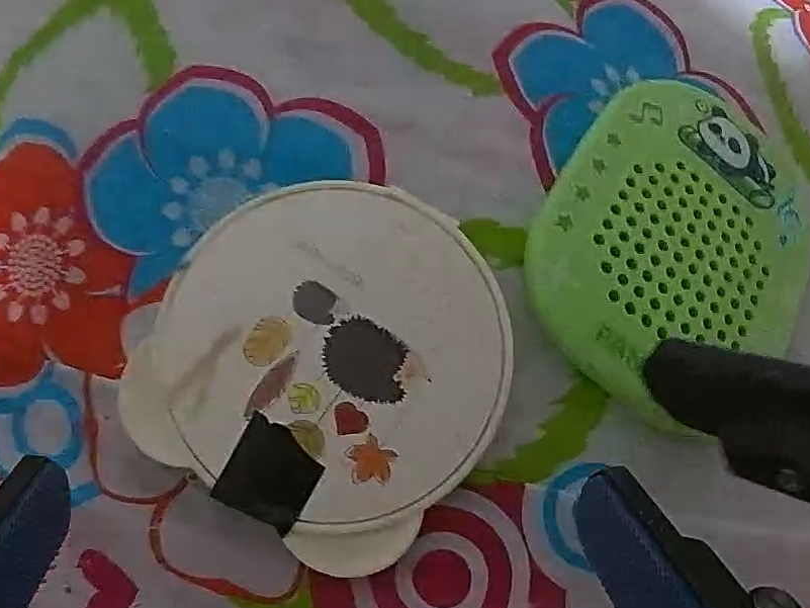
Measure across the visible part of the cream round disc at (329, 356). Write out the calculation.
Actual span: about 7.2 cm
Edges: (188, 261), (477, 457)
Apparent span = sqrt((477 - 188)^2 + (457 - 261)^2) = 349 px
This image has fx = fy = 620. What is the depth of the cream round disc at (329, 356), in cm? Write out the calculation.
Depth = focal length * actual span / apparent span = 620 * 7.2 / 349 = 12.8 cm
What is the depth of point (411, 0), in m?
0.160
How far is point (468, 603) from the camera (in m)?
0.115
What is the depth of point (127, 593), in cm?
11.7
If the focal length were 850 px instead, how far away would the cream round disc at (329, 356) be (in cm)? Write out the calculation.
Depth = focal length * actual span / apparent span = 850 * 7.2 / 349 = 17.5 cm
